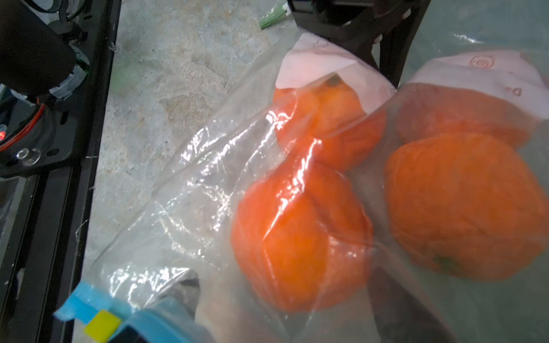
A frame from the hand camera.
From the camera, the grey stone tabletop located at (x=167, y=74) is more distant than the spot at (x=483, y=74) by 11 centimetres.
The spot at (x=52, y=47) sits 17 centimetres from the camera.
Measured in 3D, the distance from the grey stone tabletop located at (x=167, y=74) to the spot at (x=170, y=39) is 5 centimetres.
